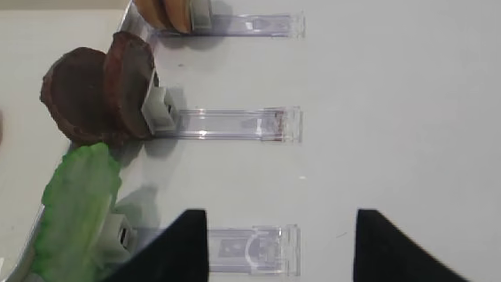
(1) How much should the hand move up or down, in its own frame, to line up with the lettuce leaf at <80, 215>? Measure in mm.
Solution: Down 75 mm.
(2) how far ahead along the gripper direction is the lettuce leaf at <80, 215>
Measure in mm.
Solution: 139 mm.
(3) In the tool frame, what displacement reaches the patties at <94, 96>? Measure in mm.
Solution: Left 158 mm, down 28 mm, forward 258 mm.
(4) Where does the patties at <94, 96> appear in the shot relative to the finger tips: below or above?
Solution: Above.
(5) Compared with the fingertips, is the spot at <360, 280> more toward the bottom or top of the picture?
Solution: Bottom.
